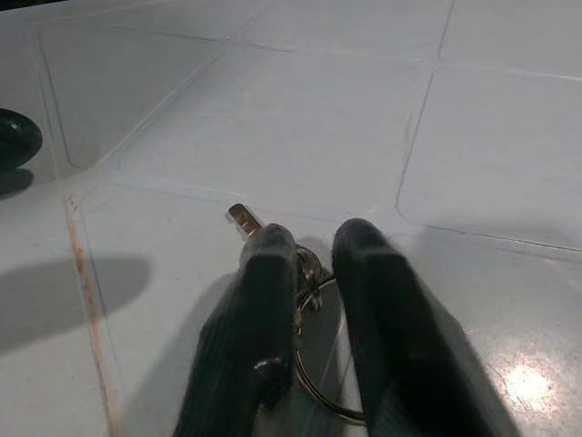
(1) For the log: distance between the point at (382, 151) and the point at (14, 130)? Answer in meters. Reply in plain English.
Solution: Around 0.133 m, point to point.
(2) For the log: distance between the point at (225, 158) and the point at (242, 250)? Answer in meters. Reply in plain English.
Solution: Around 0.047 m, point to point.
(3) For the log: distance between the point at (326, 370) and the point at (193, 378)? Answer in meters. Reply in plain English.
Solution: Around 0.039 m, point to point.
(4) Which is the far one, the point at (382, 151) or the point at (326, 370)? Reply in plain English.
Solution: The more distant is the point at (382, 151).
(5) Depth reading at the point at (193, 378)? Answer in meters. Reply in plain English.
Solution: Close to 0.068 m.
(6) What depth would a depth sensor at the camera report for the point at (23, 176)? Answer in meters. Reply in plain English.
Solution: The depth is 0.136 m.
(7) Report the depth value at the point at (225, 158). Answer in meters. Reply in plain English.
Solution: That's 0.143 m.
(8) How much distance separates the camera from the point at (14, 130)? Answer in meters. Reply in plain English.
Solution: It's 0.127 m away.
